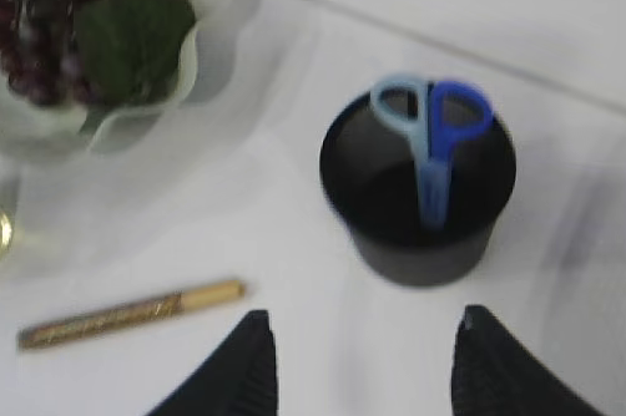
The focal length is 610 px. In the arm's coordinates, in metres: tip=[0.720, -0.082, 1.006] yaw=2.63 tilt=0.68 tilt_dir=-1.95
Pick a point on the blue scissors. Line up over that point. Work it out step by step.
Blue scissors: at (432, 138)
Where the gripper would land: (396, 339)
Gap right in the picture ≈ 0.021 m
Gap up in the picture ≈ 0.087 m
Picture right, in the arm's axes = (cos(yaw), sin(yaw)) = (cos(2.63), sin(2.63)) = (-0.872, 0.490)
Picture up, in the arm's axes = (-sin(yaw), cos(yaw)) = (-0.490, -0.872)
Move = gap right * picture right + gap up * picture up = 0.021 * (-0.872, 0.490) + 0.087 * (-0.490, -0.872) = (-0.061, -0.066) m
Target = tip + move = (0.720, -0.082) + (-0.061, -0.066) = (0.659, -0.148) m
Length of the move = sqrt((-0.061)^2 + (-0.066)^2) = 0.090 m
Lined up before moving (within 0.02 m)? 0.090 >= 0.02, so no
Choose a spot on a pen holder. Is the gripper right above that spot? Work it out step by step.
Pen holder: at (368, 176)
Where the gripper would land: (396, 339)
Gap right in the picture ≈ -0.013 m
Gap up in the picture ≈ 0.090 m
Picture right, in the arm's axes = (cos(yaw), sin(yaw)) = (cos(2.63), sin(2.63)) = (-0.872, 0.490)
Picture up, in the arm's axes = (-sin(yaw), cos(yaw)) = (-0.490, -0.872)
Move = gap right * picture right + gap up * picture up = -0.013 * (-0.872, 0.490) + 0.090 * (-0.490, -0.872) = (-0.033, -0.085) m
Target = tip + move = (0.720, -0.082) + (-0.033, -0.085) = (0.687, -0.167) m
Length of the move = sqrt((-0.033)^2 + (-0.085)^2) = 0.091 m
Lined up (within 0.02 m)? 0.091 >= 0.02, so no
